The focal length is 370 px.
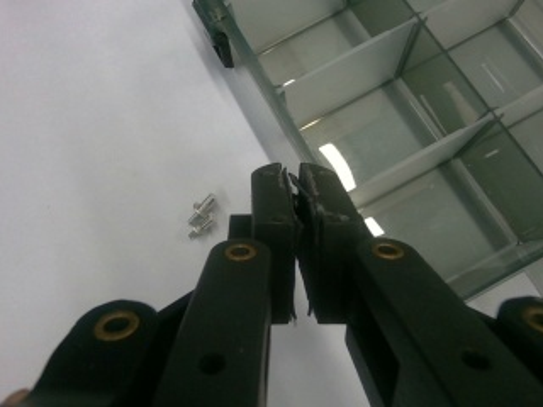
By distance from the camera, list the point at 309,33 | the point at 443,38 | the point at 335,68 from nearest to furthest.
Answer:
the point at 335,68
the point at 443,38
the point at 309,33

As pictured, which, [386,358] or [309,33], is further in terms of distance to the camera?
[309,33]

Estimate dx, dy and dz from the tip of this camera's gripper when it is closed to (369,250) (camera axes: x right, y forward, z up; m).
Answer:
(0.013, -0.038, -0.003)

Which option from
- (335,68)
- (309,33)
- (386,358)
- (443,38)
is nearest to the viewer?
(386,358)

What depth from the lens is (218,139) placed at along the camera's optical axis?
0.186 m

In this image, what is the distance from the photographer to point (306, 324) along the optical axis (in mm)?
162

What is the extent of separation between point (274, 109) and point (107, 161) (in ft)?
0.299

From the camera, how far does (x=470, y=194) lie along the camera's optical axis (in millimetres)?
167

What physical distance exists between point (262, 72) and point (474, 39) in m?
0.114

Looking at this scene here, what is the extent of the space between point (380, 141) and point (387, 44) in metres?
0.044

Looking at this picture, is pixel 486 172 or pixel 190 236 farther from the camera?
pixel 190 236

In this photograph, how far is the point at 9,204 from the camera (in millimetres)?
192

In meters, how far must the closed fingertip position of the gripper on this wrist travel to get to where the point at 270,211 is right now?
0.030

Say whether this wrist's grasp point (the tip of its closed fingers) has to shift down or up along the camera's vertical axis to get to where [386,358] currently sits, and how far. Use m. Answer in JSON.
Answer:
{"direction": "down", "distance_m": 0.022}

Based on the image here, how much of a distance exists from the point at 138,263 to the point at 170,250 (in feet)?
0.057

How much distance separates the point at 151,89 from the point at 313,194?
0.144 metres

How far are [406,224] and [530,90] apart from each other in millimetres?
88

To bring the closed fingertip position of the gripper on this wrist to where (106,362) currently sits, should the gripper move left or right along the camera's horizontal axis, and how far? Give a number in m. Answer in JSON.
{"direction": "left", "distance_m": 0.030}

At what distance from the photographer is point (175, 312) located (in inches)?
2.67

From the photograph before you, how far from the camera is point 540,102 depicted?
155 millimetres

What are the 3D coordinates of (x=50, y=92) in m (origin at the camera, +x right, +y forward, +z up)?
(-0.125, 0.204, 0.063)

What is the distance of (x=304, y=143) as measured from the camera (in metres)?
0.140

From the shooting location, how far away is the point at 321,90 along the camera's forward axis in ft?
0.518

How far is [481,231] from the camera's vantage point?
0.163m

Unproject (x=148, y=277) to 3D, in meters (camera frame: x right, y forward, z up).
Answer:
(-0.059, 0.175, -0.035)

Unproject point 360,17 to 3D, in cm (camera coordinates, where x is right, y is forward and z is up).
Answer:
(4.5, 18.9, 9.5)

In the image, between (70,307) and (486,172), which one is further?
(70,307)
